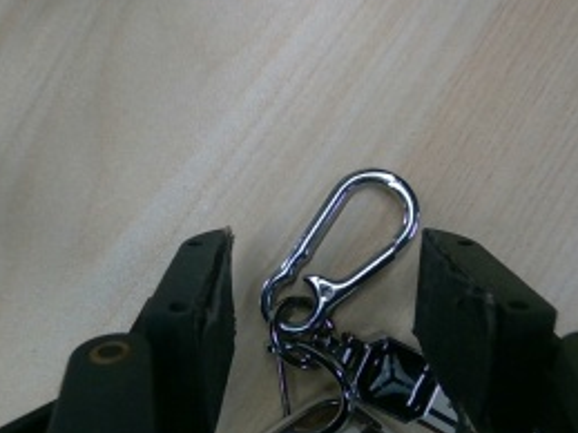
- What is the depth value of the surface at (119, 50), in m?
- The camera is 0.125 meters from the surface at (119, 50).
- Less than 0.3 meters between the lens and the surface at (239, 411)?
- yes
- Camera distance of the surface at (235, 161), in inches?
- Maybe 4.8 inches.
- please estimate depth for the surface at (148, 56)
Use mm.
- 125 millimeters from the camera.
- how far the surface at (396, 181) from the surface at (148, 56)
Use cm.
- roughly 7.0 centimeters
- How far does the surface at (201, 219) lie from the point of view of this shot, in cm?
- Roughly 12.1 centimeters.
